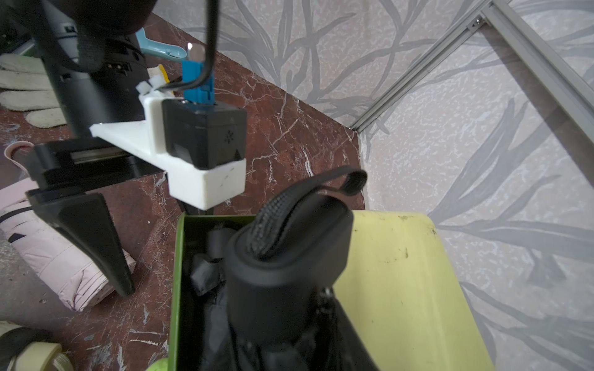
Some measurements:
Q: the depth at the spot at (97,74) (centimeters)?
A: 13.0 centimeters
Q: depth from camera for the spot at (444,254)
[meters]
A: 0.237 meters
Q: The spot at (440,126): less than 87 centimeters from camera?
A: yep
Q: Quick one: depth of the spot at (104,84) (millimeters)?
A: 131 millimeters
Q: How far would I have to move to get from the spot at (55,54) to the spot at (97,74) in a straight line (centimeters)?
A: 2.1 centimeters
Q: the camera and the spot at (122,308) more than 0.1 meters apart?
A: yep
